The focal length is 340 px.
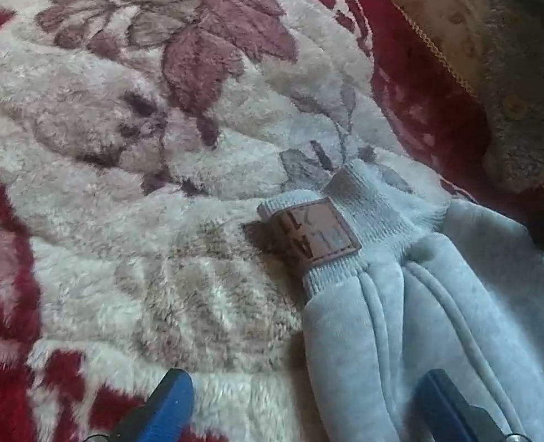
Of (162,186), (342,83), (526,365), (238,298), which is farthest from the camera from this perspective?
(342,83)

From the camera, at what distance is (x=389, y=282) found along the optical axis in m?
0.12

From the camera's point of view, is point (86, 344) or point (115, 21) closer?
point (86, 344)

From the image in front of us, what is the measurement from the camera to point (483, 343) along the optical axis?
0.10 meters

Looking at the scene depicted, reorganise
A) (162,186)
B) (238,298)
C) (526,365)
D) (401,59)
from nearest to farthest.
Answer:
(526,365), (238,298), (162,186), (401,59)

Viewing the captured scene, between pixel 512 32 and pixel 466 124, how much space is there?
0.14 m

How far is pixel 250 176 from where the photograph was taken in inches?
7.87

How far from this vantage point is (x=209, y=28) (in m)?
0.20

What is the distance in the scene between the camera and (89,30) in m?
0.15

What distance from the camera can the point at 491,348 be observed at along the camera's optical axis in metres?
0.10

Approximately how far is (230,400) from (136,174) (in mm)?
126

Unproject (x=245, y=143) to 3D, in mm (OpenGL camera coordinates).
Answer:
(-17, 49, -213)

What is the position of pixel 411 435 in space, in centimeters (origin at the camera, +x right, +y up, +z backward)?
(4.5, -6.9, -8.9)

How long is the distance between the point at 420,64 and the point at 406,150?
0.404ft

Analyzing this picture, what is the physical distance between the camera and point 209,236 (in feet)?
0.55

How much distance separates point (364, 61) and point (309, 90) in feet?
0.27

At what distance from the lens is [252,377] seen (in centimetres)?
11.8

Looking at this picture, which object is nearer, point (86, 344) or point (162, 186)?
point (86, 344)

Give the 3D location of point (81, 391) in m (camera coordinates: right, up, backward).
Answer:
(-0.074, -0.059, -0.102)

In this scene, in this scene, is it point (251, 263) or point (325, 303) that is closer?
point (325, 303)

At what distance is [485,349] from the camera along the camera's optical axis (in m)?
0.10

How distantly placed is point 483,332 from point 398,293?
38 mm

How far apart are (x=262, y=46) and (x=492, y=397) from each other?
0.24 m
